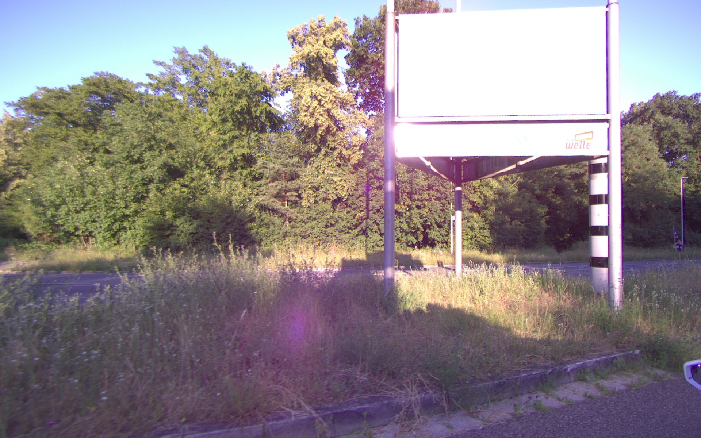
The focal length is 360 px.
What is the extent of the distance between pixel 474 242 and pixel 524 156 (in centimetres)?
2550

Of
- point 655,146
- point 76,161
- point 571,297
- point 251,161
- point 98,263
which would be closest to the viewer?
point 571,297

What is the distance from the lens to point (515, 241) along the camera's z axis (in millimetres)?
33094

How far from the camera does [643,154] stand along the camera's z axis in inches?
1651

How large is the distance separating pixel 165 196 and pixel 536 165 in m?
24.5

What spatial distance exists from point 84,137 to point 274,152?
1600cm

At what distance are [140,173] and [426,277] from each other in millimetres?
23206

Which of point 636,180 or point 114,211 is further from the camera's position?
point 636,180

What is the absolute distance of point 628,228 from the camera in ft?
133

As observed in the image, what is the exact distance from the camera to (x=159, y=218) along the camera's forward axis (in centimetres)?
2333

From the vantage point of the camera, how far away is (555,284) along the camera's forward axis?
296 inches

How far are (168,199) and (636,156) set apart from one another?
49.0 meters

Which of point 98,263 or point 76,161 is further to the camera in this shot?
point 76,161

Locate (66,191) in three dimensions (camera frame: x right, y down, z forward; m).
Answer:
(-18.05, -1.83, 22.66)

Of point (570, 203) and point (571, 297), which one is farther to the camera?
point (570, 203)

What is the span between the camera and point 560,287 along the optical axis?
7458 mm

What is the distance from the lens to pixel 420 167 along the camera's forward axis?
21.6ft

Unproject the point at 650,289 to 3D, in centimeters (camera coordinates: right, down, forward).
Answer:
(462, 101, 558)

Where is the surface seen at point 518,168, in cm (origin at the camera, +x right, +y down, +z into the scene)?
(309, -94, 669)

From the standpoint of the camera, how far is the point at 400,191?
26.6 metres

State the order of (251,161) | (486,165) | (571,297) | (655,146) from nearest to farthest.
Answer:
(571,297) → (486,165) → (251,161) → (655,146)

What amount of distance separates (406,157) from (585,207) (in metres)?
4.06

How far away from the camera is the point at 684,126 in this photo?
47859 millimetres
